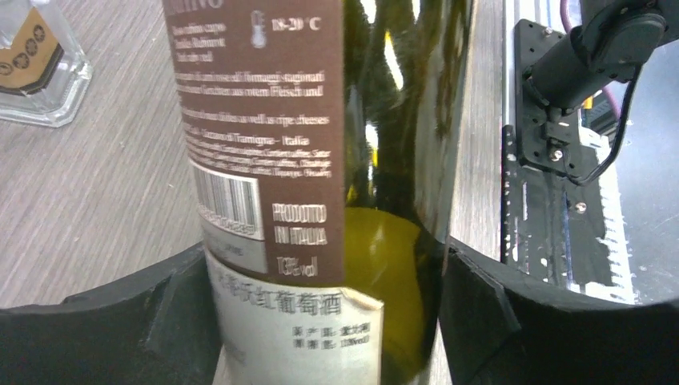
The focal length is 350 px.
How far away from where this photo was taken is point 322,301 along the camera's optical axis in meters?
0.075

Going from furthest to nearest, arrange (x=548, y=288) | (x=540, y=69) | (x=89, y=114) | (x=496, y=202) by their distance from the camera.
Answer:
(x=540, y=69) → (x=496, y=202) → (x=89, y=114) → (x=548, y=288)

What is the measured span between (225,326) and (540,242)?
0.983 feet

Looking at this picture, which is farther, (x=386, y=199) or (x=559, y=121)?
(x=559, y=121)

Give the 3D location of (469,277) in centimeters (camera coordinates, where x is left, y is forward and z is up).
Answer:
(-3.9, 10.2, -2.4)

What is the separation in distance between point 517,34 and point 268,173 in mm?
437

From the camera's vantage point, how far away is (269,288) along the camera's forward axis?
0.250ft

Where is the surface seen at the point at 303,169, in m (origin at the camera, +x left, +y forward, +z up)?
(0.007, 0.065, 0.005)

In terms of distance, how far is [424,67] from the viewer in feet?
0.235

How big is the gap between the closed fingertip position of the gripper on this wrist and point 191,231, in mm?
137

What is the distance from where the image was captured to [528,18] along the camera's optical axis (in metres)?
0.427

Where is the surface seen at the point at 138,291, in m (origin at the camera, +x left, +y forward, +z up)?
(0.047, 0.080, -0.023)

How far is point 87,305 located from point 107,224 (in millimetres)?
194

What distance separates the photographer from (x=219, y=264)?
83 millimetres

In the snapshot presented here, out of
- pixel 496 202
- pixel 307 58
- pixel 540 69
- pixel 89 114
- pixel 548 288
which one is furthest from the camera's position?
pixel 540 69

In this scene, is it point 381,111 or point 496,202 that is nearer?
point 381,111

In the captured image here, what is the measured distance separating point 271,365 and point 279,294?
0.070 feet

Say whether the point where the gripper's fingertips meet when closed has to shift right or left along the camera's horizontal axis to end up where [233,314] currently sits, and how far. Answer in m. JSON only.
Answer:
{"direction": "left", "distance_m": 0.024}

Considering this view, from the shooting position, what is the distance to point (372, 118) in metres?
0.068

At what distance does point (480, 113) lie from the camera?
34.9cm

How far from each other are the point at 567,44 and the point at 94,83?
1.339 ft

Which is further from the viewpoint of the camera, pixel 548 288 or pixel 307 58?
pixel 548 288

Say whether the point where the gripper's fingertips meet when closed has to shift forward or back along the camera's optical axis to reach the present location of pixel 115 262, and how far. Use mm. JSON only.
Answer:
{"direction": "forward", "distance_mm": 73}

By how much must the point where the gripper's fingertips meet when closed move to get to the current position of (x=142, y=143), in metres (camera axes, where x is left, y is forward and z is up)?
(0.144, 0.106, 0.056)

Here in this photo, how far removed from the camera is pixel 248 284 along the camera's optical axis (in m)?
0.079

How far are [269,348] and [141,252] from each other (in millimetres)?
186

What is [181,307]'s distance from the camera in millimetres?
95
